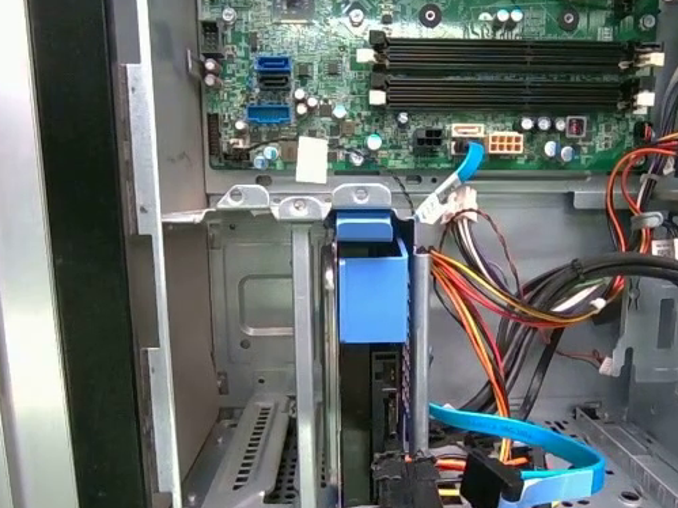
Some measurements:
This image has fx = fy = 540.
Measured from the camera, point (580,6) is 29.1 cm away.
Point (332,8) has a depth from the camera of 29.2 cm.
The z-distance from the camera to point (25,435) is 33.3 cm.
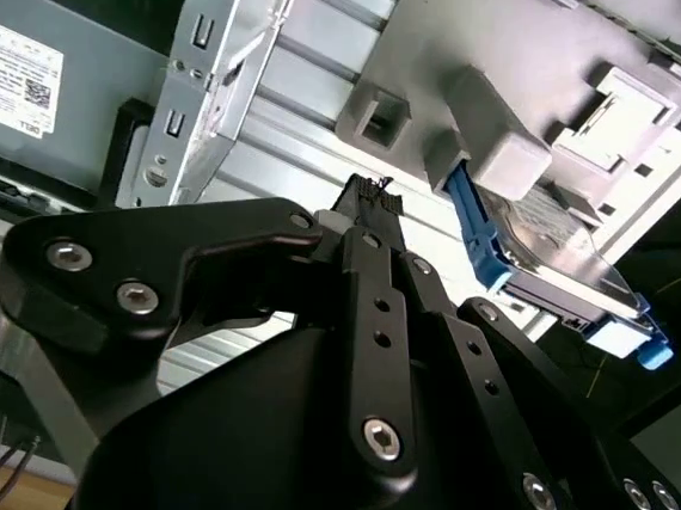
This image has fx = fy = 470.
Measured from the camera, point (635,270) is 135.4 cm away.
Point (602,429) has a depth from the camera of 9.4 cm.
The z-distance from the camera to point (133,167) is 19.8 cm.
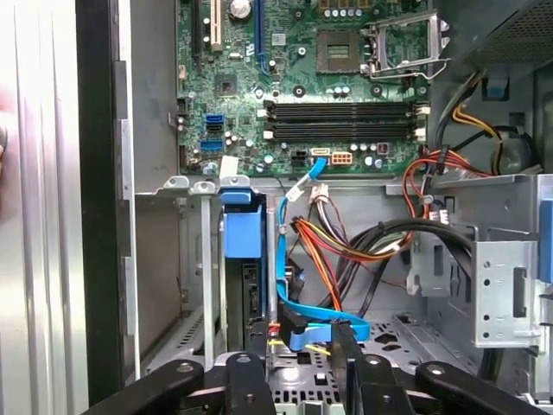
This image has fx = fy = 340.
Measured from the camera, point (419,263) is 29.6 cm away.
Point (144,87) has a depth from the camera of 27.2 cm.
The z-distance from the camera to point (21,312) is 36.9 cm.
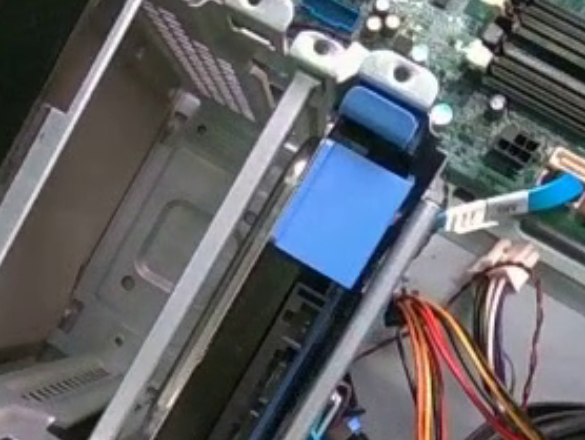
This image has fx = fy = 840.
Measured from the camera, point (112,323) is 34.2 cm away.
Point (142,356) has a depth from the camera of 19.0 cm.
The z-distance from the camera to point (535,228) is 33.3 cm.
